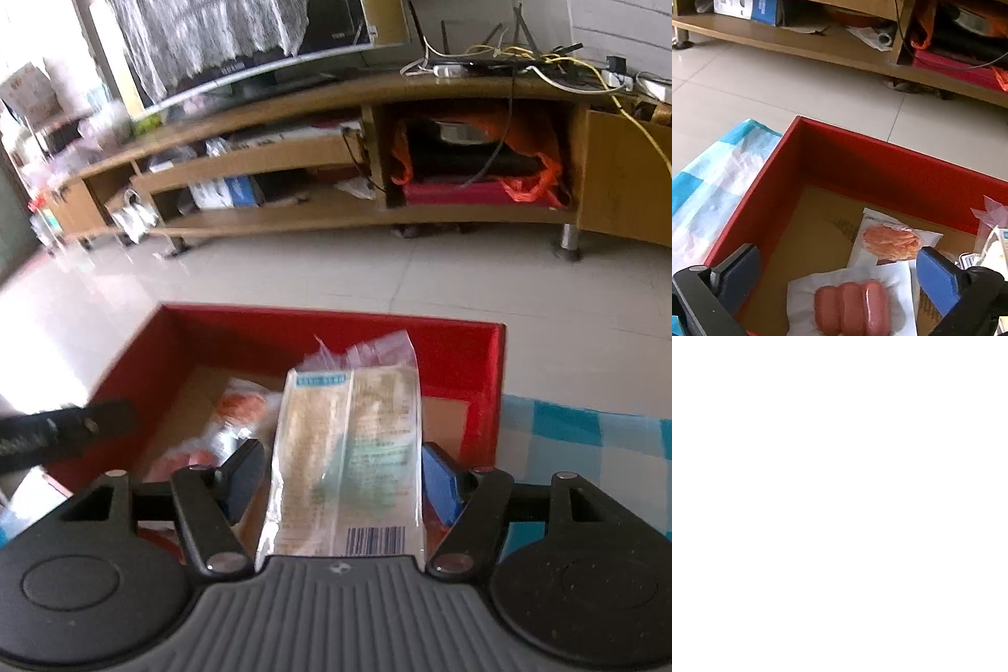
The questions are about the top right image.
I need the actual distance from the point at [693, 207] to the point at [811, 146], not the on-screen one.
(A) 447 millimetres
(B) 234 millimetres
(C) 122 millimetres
(C) 122 millimetres
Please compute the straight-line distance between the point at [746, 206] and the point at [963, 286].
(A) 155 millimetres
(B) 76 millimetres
(A) 155 millimetres
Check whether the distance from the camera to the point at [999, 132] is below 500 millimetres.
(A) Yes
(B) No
(B) No
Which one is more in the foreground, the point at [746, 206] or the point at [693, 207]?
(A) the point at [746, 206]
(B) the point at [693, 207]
(A) the point at [746, 206]
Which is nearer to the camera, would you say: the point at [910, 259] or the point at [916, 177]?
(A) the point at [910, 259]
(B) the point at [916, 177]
(A) the point at [910, 259]
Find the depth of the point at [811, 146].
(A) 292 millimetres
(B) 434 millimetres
(A) 292 millimetres
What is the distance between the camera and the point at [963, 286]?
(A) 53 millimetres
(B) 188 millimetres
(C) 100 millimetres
(C) 100 millimetres
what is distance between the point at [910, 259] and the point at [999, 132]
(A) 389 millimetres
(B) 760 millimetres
(B) 760 millimetres
